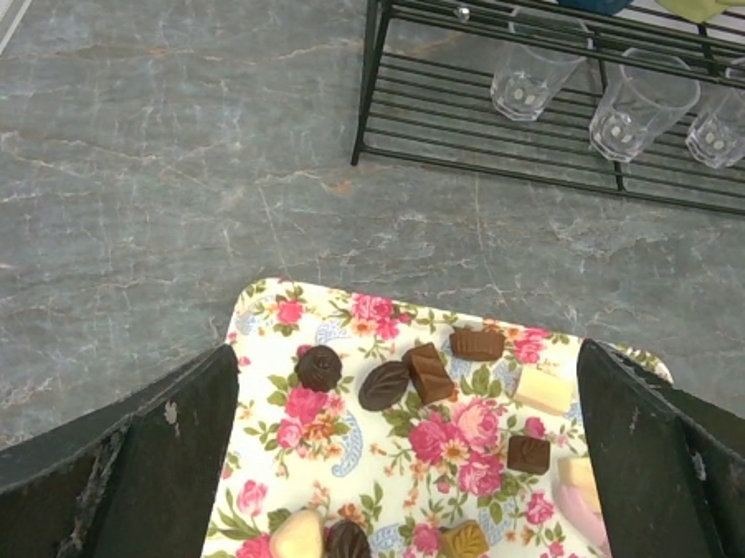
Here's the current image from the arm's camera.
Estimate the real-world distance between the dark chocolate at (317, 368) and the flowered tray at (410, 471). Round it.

0.08 meters.

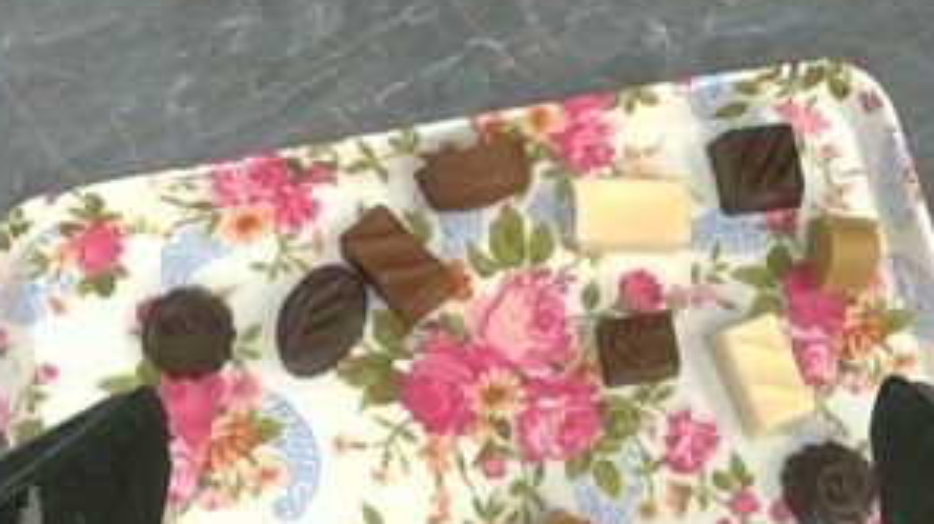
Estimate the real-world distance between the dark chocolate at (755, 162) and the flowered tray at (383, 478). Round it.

0.15 meters.

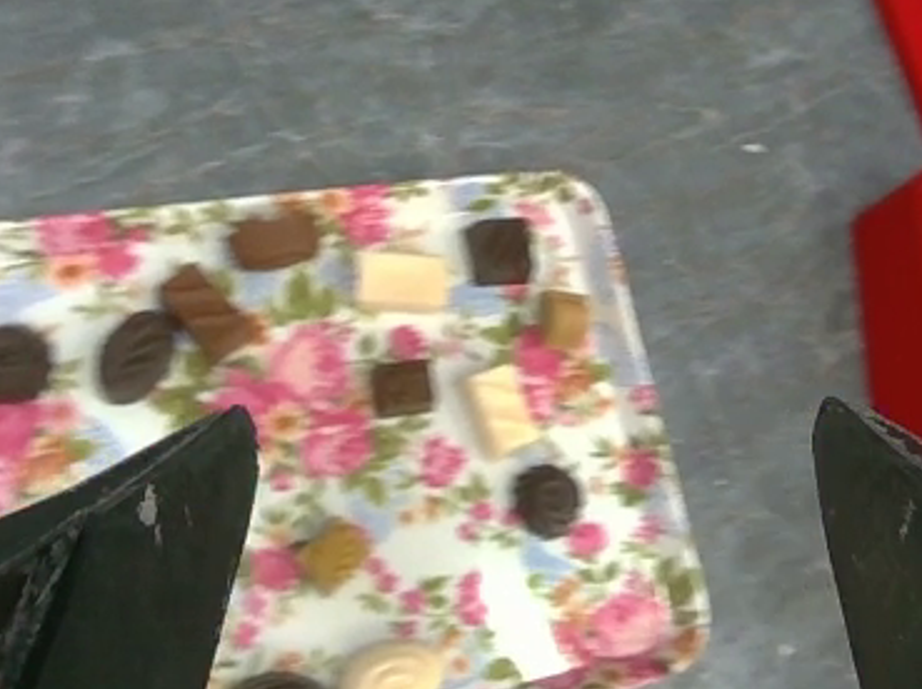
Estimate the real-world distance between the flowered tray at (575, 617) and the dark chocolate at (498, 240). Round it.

0.15 meters.

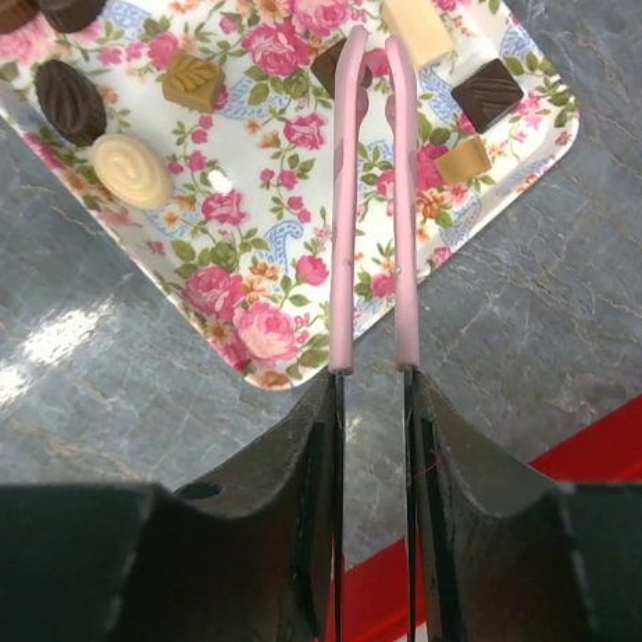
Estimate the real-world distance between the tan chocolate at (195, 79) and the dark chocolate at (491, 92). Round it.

0.14 meters.

